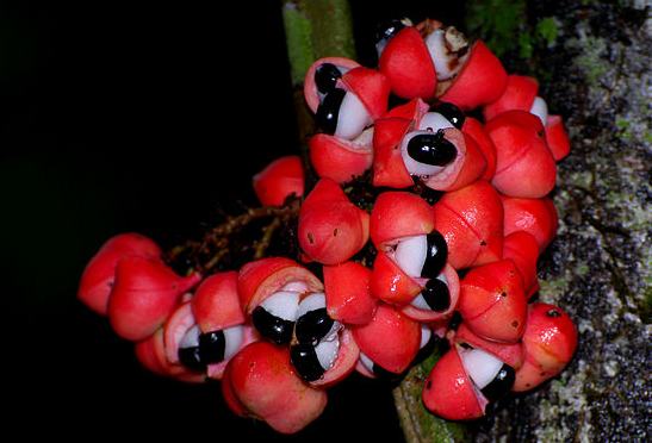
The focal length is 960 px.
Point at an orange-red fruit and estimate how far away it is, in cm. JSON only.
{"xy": [271, 388], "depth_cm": 21.8}
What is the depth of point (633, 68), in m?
0.244
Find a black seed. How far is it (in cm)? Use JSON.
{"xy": [432, 149], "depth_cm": 20.6}
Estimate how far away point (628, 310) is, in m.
0.222
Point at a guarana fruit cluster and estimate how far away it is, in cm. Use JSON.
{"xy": [411, 230], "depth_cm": 20.3}
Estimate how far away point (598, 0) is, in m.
0.255
